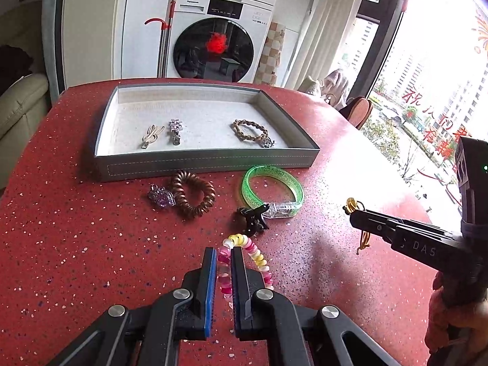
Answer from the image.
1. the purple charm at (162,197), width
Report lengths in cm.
Just about 2.0 cm.
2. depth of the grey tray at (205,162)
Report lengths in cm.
Approximately 23.1 cm.
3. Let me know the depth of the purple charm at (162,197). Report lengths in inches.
Approximately 7.8 in.
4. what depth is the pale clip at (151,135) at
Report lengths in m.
That's 0.268 m.
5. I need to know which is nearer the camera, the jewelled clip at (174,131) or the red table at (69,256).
Should be the red table.
